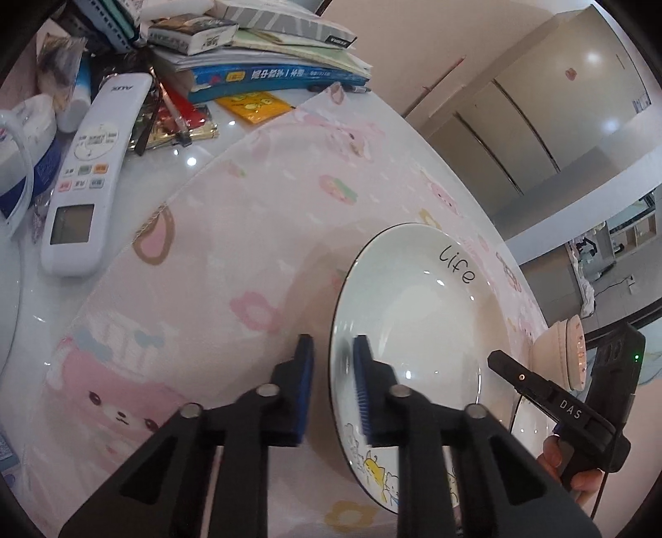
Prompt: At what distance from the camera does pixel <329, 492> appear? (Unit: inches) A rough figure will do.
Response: 4 in

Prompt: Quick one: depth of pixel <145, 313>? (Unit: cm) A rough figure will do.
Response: 9 cm

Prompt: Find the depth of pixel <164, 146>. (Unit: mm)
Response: 122 mm

